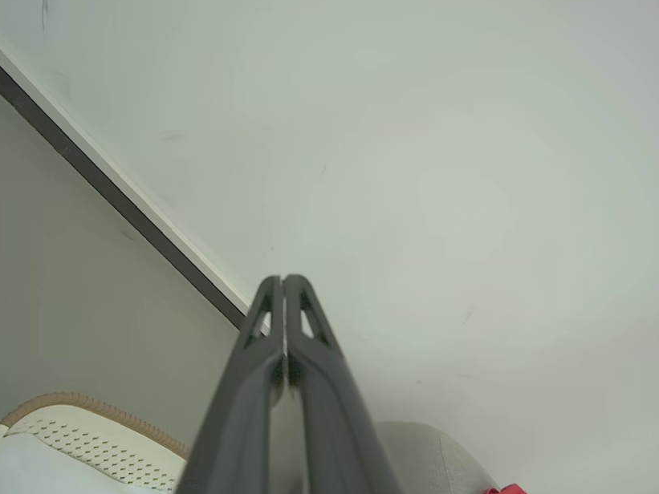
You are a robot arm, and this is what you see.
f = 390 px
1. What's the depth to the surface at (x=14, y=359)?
0.431 m
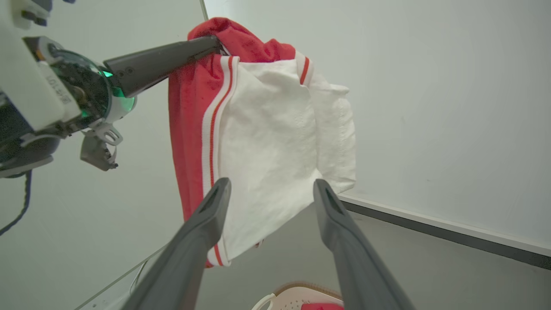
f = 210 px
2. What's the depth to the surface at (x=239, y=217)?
0.154 m
